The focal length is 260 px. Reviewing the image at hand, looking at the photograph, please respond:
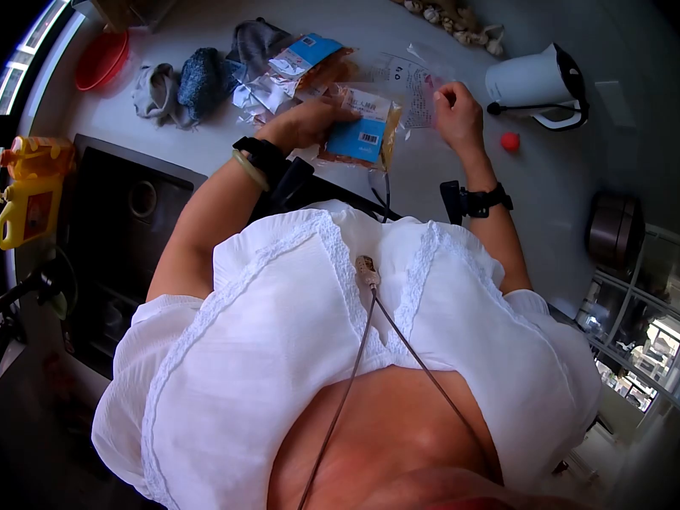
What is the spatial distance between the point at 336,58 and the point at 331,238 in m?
0.387

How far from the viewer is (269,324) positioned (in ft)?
0.502

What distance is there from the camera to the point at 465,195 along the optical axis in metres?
0.355

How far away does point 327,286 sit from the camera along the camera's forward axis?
17.2 cm

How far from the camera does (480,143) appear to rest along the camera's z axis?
30.4cm

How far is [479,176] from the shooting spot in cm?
30.8

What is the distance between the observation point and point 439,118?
0.316 metres

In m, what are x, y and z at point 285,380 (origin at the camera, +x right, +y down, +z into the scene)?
(-0.030, 0.067, 0.127)

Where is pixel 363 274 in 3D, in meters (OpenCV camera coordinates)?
(0.018, 0.015, 0.202)

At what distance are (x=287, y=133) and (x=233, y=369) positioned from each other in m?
0.284

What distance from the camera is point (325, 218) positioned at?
0.609ft

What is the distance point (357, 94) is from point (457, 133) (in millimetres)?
170

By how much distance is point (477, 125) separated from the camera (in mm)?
295

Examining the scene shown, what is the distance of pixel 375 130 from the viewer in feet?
1.184

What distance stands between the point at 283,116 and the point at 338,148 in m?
0.101

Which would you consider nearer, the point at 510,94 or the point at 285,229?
the point at 285,229

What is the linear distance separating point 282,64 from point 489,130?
512mm

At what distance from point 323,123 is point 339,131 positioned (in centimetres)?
4.6

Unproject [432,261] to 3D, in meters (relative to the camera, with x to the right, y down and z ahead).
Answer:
(0.070, 0.004, 0.190)
